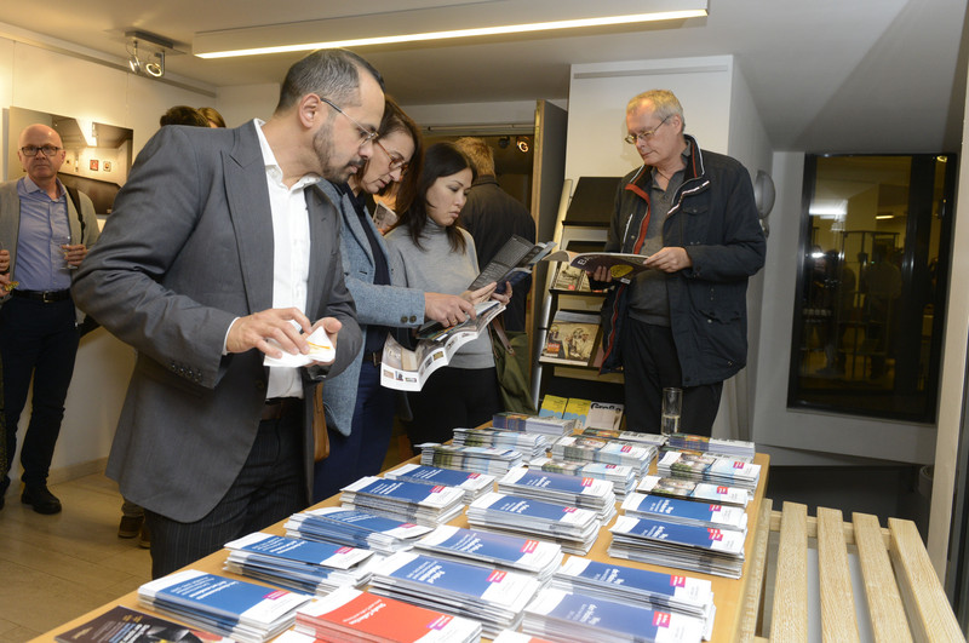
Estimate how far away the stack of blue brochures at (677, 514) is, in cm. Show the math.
Edges: (622, 503), (747, 521)
Real size ≈ 24.7 cm
Size in pixels = sqrt((747 - 622)^2 + (521 - 503)^2) = 126 px
Focal length ≈ 730 px
Depth = focal length * real size / size in pixels = 730 * 24.7 / 126 = 143.1 cm
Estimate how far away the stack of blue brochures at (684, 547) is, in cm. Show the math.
Edges: (612, 534), (744, 557)
Real size ≈ 23.1 cm
Size in pixels = sqrt((744 - 612)^2 + (557 - 534)^2) = 134 px
Depth = focal length * real size / size in pixels = 730 * 23.1 / 134 = 125.8 cm
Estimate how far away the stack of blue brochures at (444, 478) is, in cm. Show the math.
Edges: (382, 474), (493, 490)
Real size ≈ 24.4 cm
Size in pixels = sqrt((493 - 382)^2 + (490 - 474)^2) = 112 px
Depth = focal length * real size / size in pixels = 730 * 24.4 / 112 = 159.0 cm
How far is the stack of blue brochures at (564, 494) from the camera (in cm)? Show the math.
Edges: (499, 478), (615, 513)
Real size ≈ 25.1 cm
Size in pixels = sqrt((615 - 499)^2 + (513 - 478)^2) = 121 px
Depth = focal length * real size / size in pixels = 730 * 25.1 / 121 = 151.4 cm
